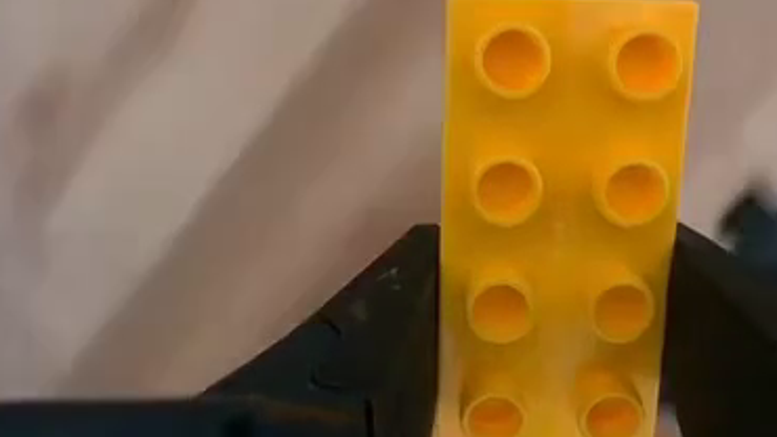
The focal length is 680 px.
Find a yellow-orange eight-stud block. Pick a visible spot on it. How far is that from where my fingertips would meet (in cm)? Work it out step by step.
Where the fingertips would meet: at (543, 255), depth ≈ 11.0 cm
Yellow-orange eight-stud block: at (563, 175), depth ≈ 8.8 cm
Forward = object depth - fingertip depth = 8.8 - 11.0 = -2.2 cm
Right of the fingertips ≈ 0.1 cm
Down from the fingertips ≈ -1.4 cm
Straight-line distance = √(forward² + right² + down²) = √((-2.2)² + 0.1² + (-1.4)²) = 2.6 cm
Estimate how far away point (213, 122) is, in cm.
21.6
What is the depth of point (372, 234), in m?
0.246
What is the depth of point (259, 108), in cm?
21.8
